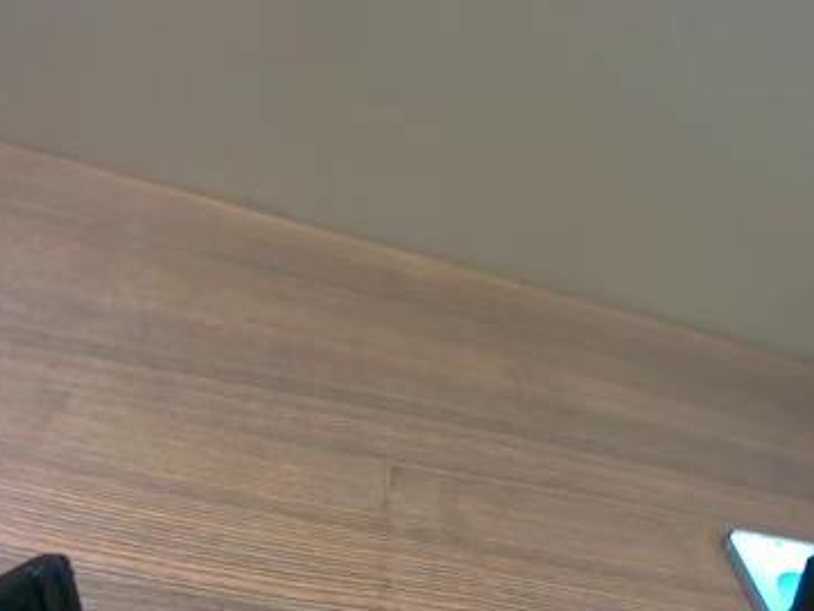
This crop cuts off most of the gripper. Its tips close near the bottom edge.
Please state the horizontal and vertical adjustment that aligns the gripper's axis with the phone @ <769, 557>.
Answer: Right 0.186m; down 0.224m.
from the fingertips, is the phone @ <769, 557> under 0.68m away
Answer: Yep.
